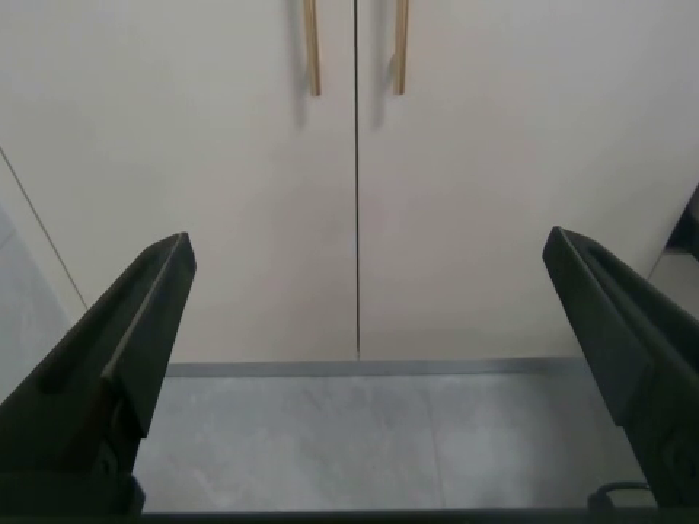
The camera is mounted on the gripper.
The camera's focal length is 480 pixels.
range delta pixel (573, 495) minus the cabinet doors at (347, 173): 171 millimetres
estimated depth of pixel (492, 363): 854 millimetres
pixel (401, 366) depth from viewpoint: 854 millimetres
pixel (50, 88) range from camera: 467 millimetres
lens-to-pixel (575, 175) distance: 550 millimetres
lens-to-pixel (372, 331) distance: 722 millimetres
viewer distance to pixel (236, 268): 631 millimetres
